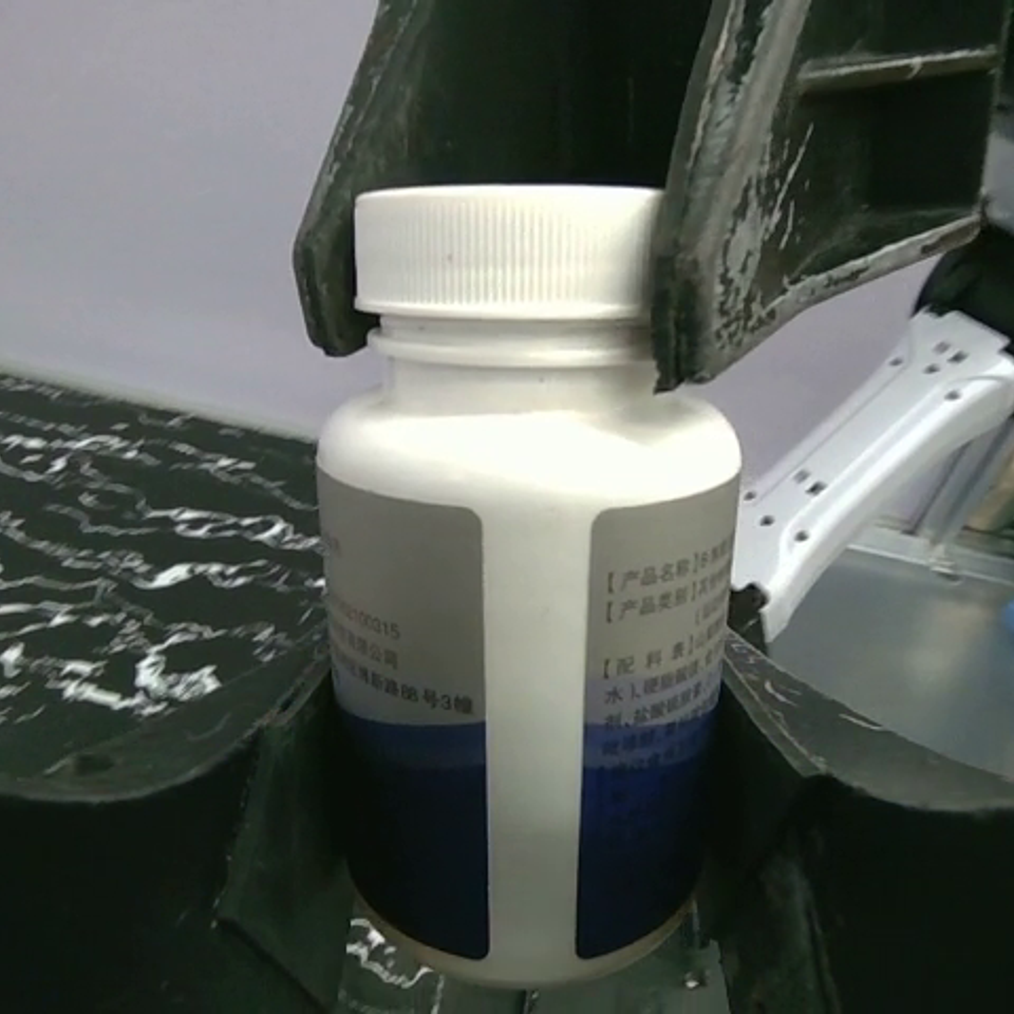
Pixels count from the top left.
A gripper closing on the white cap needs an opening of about 1.2 centimetres.
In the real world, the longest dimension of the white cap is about 3.1 centimetres.
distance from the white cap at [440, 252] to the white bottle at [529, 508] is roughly 2.6 centimetres
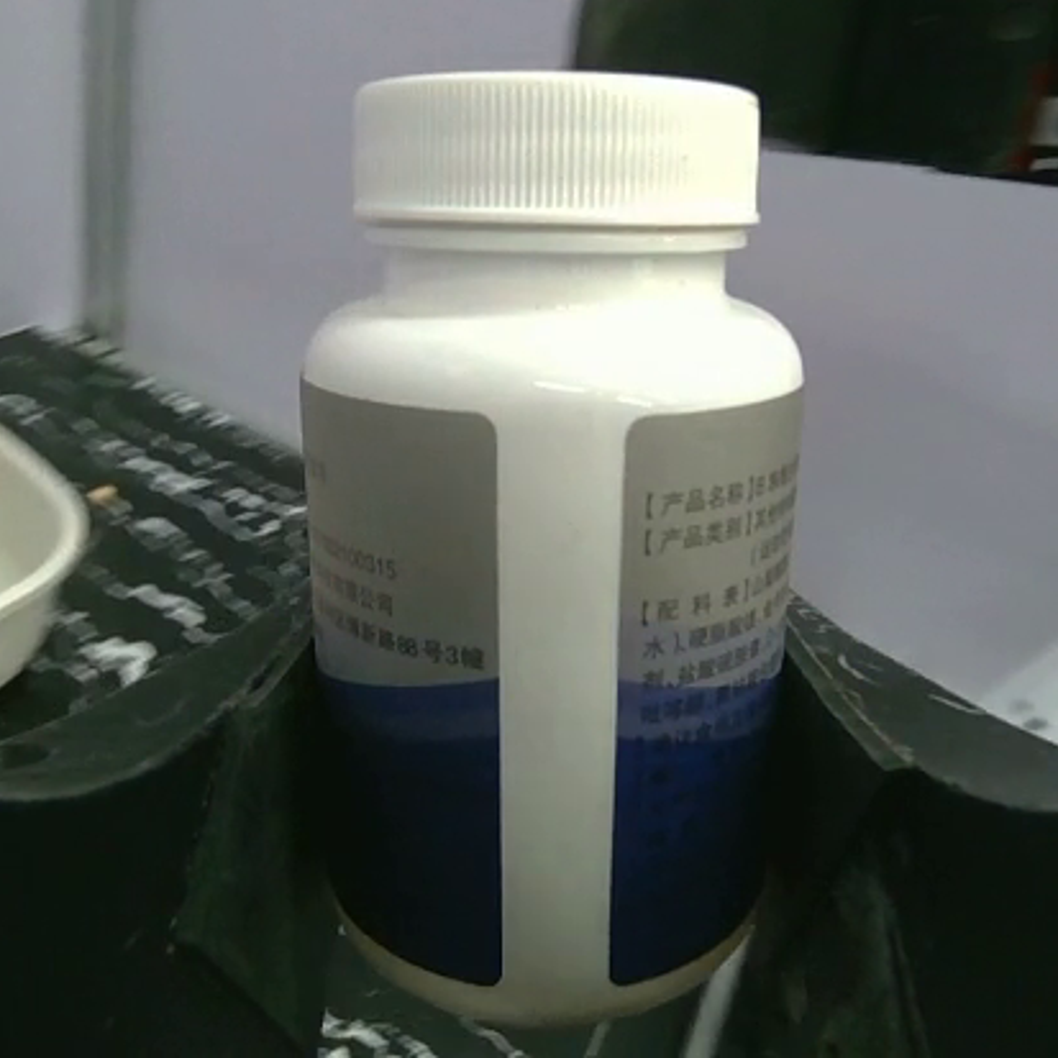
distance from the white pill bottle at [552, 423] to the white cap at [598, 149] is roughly 2.3 centimetres
